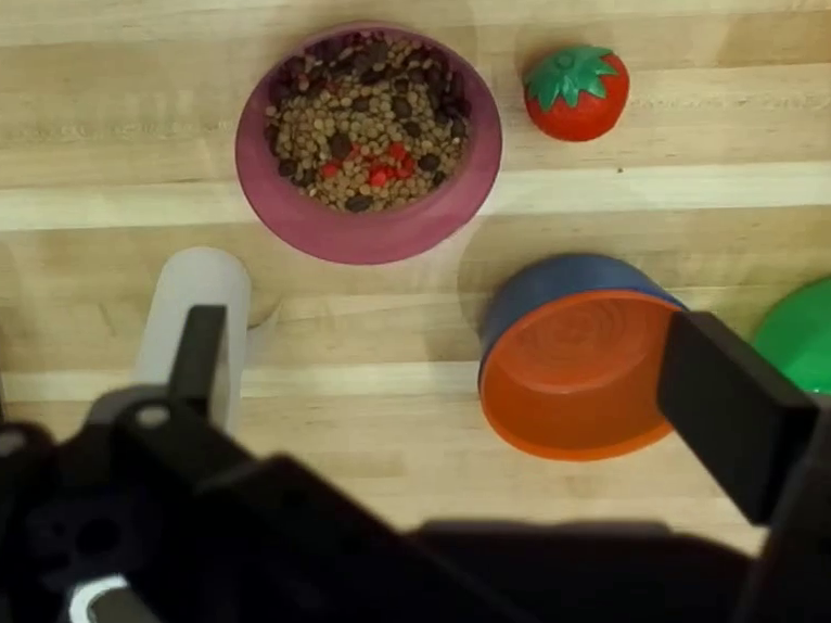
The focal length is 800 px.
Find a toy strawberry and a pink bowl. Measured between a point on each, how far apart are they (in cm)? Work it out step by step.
Toy strawberry: at (587, 104), depth ≈ 34.6 cm
Pink bowl: at (372, 234), depth ≈ 39.9 cm
Gap across the image ≈ 10.5 cm
Depth gap = 39.9 - 34.6 = 5.3 cm
Straight-line distance = √(gap across the image² + depth gap²) = √(10.5² + 5.3²) = 11.8 cm
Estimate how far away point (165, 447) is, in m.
0.11
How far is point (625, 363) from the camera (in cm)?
46.1
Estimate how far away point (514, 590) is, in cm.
8.0
